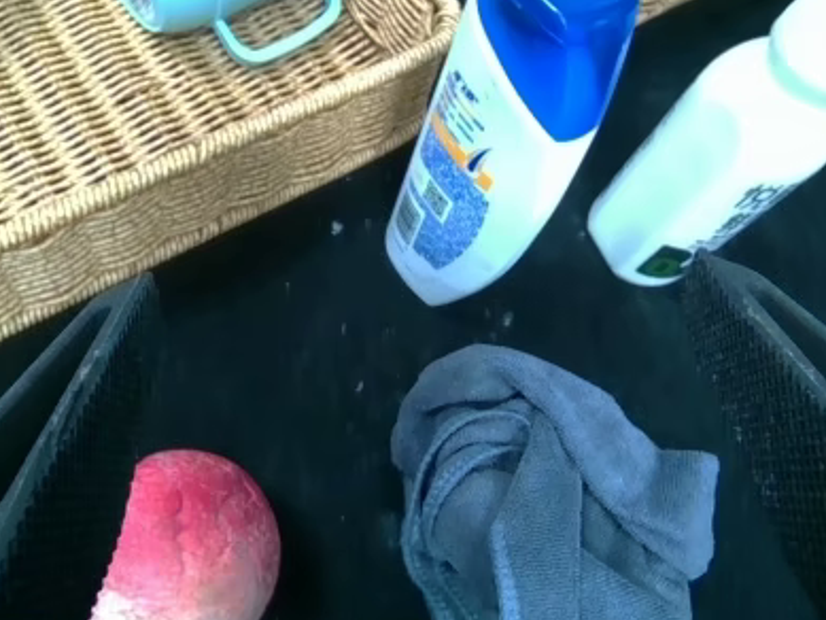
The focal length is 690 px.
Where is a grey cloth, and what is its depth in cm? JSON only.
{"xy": [557, 544], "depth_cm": 21.5}
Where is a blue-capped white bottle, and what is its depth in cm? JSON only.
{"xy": [553, 5], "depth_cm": 17.4}
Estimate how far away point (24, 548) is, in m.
0.07
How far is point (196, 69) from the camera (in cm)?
34.2
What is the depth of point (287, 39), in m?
0.34
